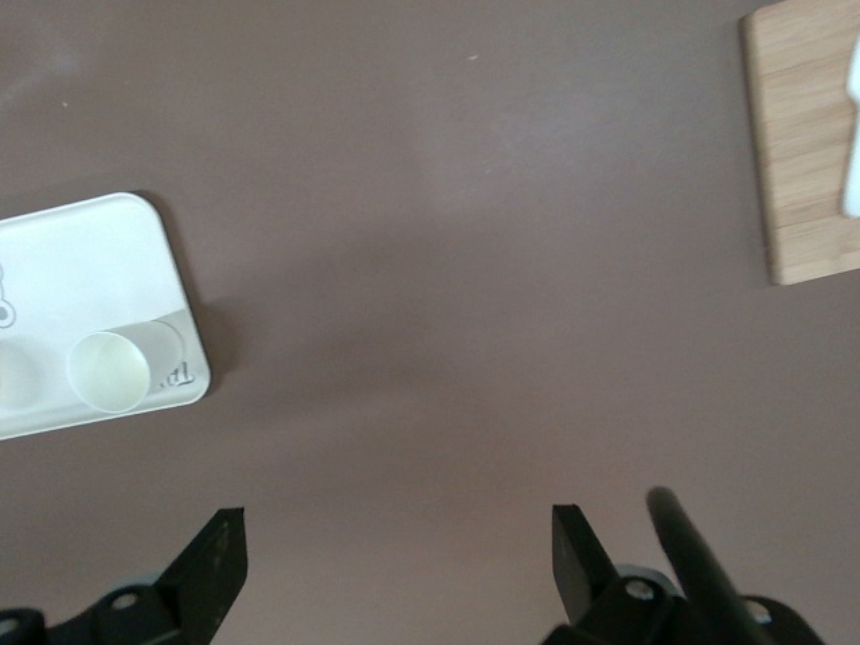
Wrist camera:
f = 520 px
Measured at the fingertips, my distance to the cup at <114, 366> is 0.416 m.
